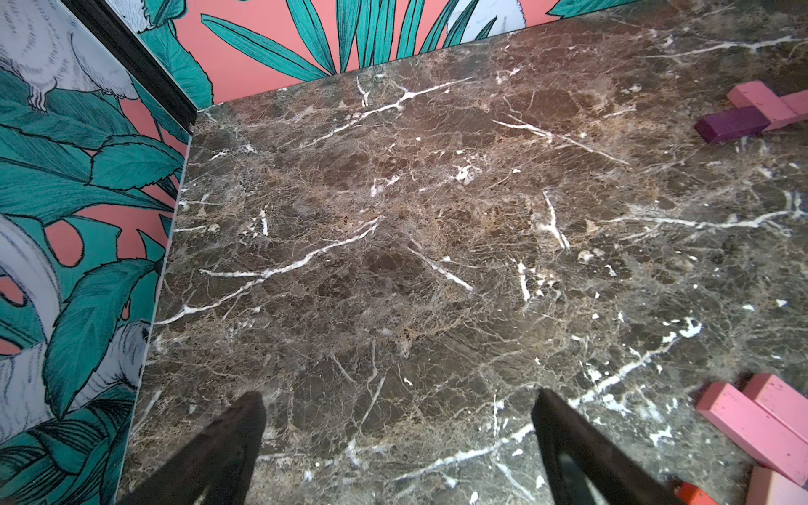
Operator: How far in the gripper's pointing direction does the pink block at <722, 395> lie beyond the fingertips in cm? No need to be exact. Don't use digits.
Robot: nine centimetres
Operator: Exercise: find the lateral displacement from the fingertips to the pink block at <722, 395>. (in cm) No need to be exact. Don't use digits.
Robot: right twenty-six centimetres
